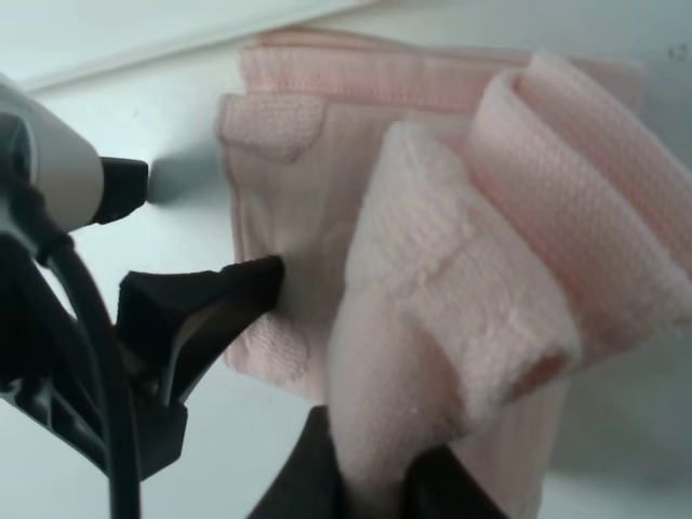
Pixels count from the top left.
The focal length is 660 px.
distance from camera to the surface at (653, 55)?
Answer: roughly 16.4 centimetres
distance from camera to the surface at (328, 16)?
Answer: roughly 21.6 centimetres
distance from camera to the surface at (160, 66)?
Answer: roughly 26.4 centimetres
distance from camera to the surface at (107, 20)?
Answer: roughly 27.4 centimetres
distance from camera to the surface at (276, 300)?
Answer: roughly 24.6 centimetres
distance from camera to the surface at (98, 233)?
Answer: roughly 31.3 centimetres
